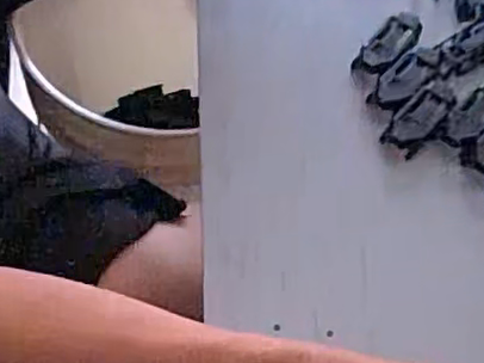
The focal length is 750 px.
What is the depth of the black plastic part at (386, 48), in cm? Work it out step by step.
Endpoints: (416, 16), (358, 74)
Real span ≈ 5.0 cm
Span in pixels = √((416 − 358)² + (74 − 16)²) = 82 px
Distance from the camera = focal length × real span ÷ span in pixels = 750 × 5.0 ÷ 82 = 45.7 cm
